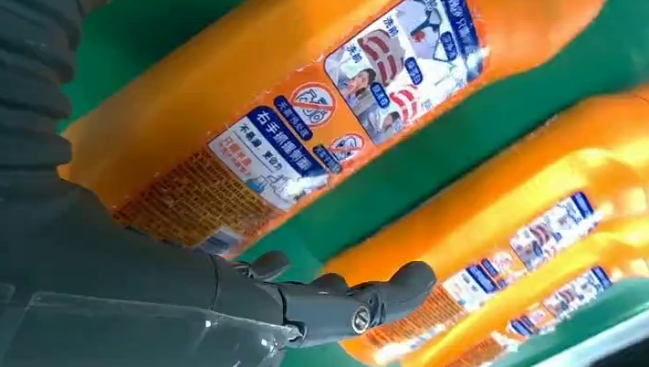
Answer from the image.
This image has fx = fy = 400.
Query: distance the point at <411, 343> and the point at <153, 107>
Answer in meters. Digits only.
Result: 0.232
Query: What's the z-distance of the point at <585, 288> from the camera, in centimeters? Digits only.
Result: 30.7
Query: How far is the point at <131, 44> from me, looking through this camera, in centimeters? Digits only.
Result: 17.5
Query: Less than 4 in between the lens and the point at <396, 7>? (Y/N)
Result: N.
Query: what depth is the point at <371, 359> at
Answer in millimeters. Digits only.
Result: 278
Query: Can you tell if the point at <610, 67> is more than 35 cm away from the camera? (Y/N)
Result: N.
